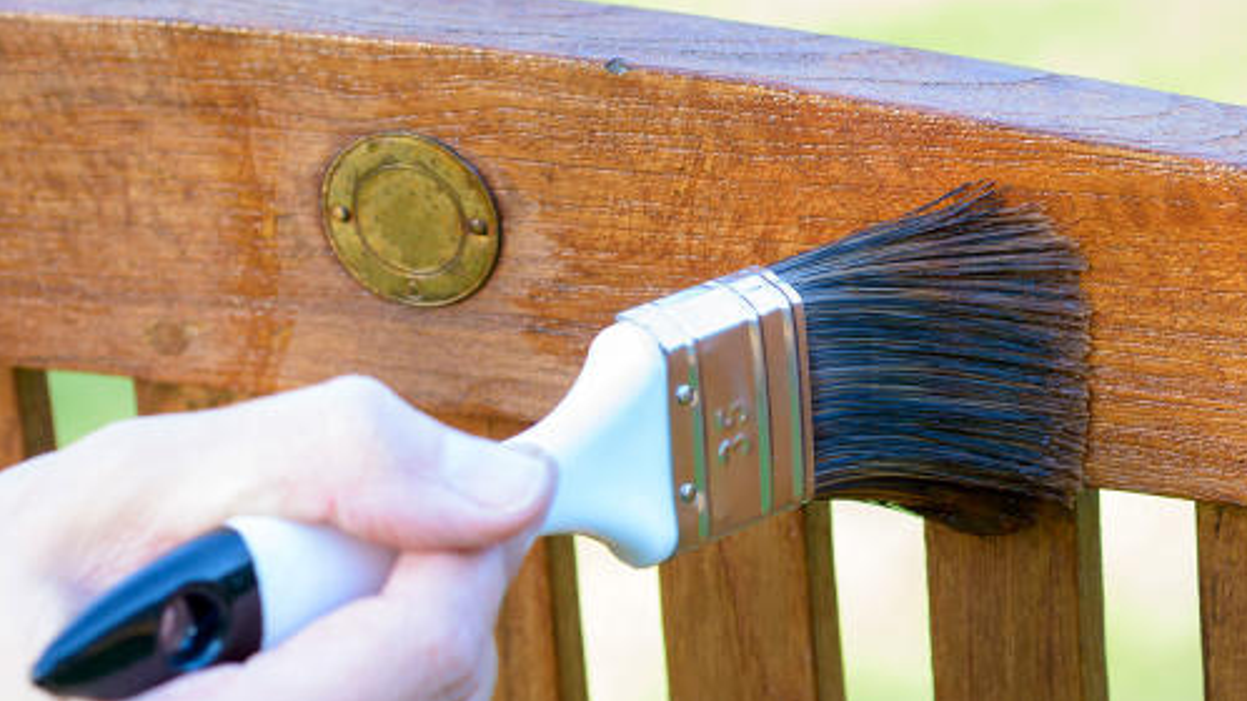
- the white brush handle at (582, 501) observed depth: 85.8 centimeters
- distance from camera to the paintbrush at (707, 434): 87.3 centimeters
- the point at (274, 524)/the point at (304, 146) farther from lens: The point at (304, 146)
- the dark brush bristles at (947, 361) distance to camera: 89.9 centimeters
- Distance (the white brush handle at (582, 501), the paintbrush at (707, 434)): 2.8 centimeters
